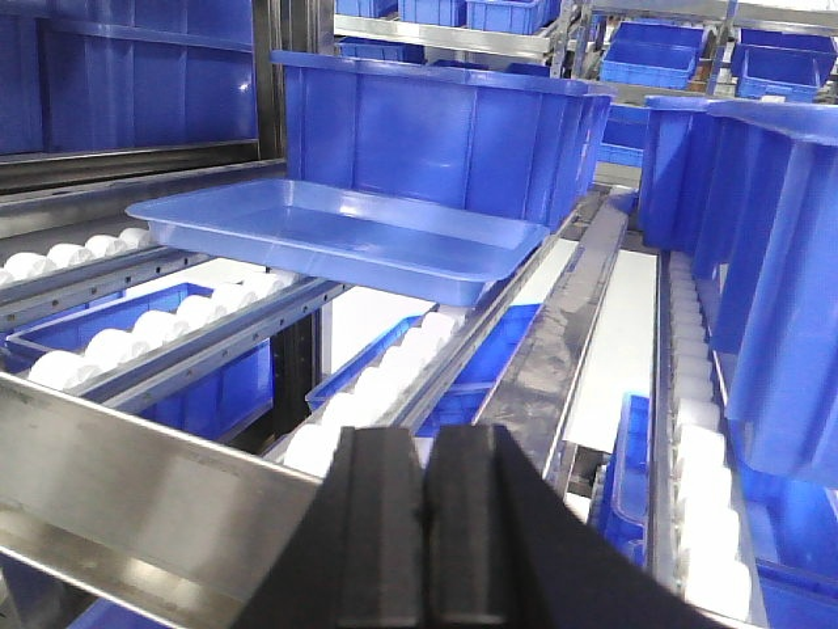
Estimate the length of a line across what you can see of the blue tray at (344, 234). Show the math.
Actual size ≈ 31.1 cm
Endpoints: (158, 199), (515, 268)
Size in pixels = √((515 − 158)² + (268 − 199)²) = 364 px
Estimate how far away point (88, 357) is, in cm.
36.6
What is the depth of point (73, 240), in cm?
57.9
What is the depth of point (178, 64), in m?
0.861
